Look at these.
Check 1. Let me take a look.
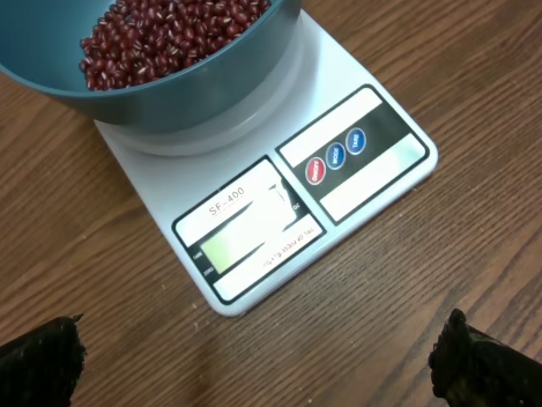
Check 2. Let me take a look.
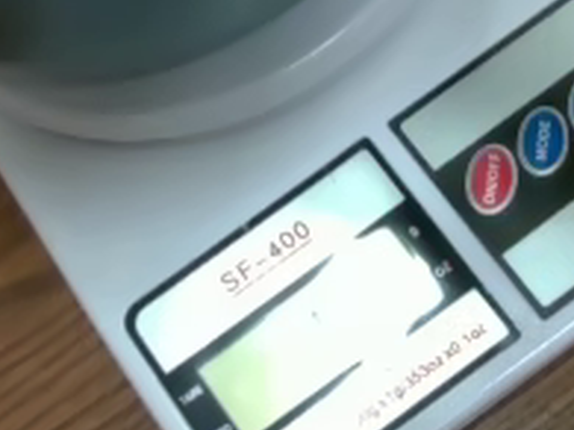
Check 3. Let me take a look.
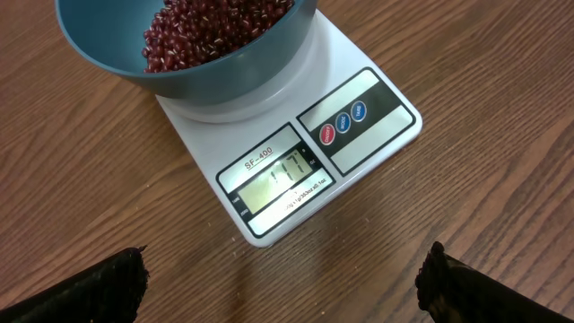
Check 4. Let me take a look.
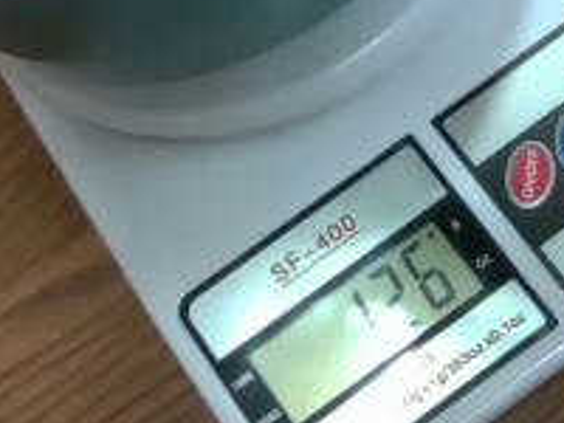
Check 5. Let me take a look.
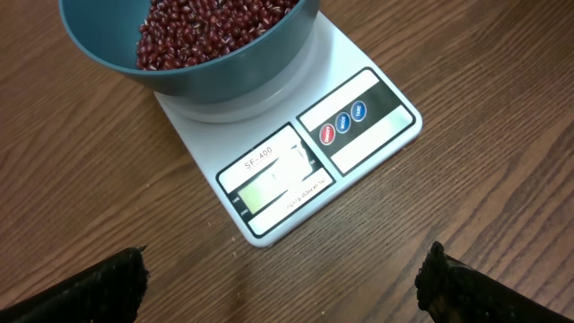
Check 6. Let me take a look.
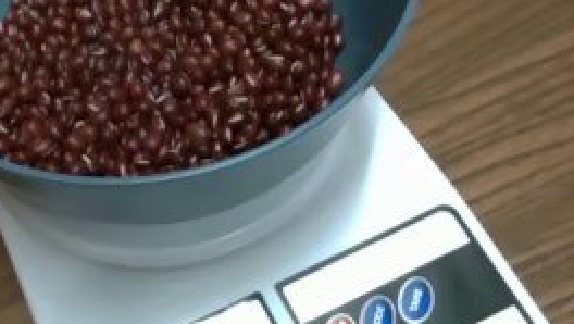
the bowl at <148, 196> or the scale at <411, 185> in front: The bowl.
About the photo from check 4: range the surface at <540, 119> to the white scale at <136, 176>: 97 mm.
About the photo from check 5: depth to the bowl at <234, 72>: 158 mm.
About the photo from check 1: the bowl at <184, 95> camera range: 153 mm.
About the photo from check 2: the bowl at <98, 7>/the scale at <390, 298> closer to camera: The bowl.
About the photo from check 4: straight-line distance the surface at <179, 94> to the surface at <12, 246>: 73 mm.
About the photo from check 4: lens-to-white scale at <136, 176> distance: 229 mm.
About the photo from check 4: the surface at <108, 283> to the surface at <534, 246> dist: 111 mm.
